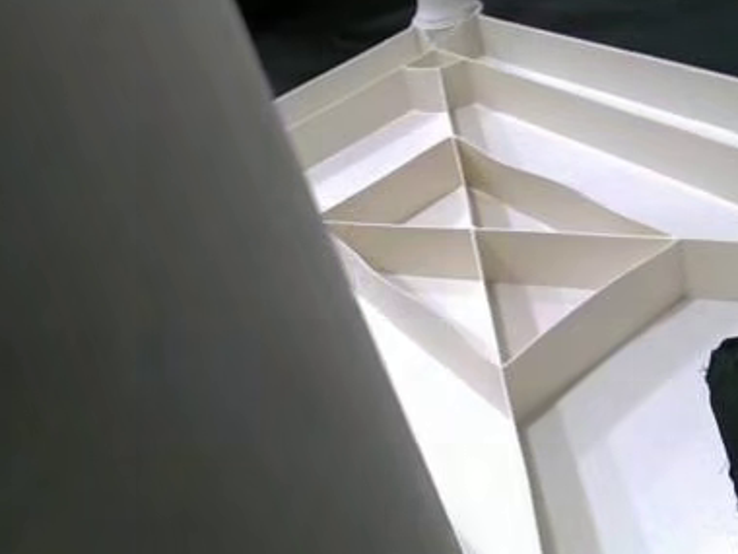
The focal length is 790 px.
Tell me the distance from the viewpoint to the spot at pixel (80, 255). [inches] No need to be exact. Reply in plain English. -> The spot at pixel (80, 255) sits 2 in from the camera.
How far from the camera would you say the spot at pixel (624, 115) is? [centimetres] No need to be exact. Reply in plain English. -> The spot at pixel (624, 115) has a depth from the camera of 41 cm.
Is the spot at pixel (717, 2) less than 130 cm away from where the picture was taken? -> Yes.
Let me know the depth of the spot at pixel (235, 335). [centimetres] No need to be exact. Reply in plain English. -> From the lens, the spot at pixel (235, 335) is about 5 cm away.
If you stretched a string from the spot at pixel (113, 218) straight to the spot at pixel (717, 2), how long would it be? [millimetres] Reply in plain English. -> The estimated distance from the spot at pixel (717, 2) to the spot at pixel (113, 218) is 657 mm.
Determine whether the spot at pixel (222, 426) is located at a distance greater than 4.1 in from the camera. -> No.
